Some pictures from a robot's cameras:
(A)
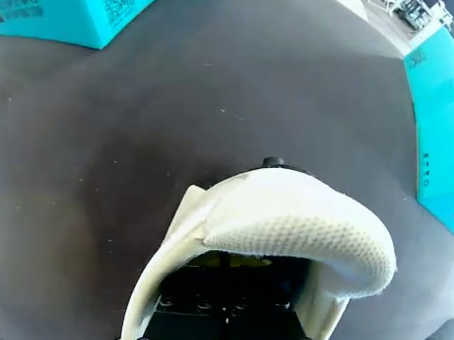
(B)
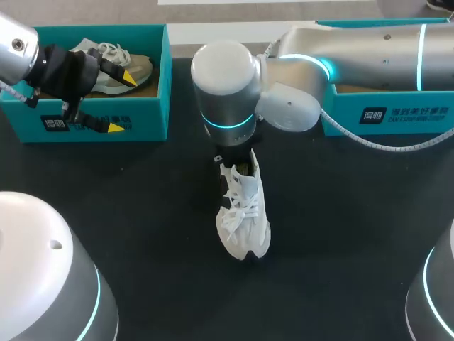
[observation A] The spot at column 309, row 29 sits 206 mm from the camera.
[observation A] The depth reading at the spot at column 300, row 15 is 211 mm.
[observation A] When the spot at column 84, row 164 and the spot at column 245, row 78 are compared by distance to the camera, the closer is the spot at column 84, row 164.
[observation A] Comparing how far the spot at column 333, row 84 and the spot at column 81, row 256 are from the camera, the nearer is the spot at column 81, row 256.
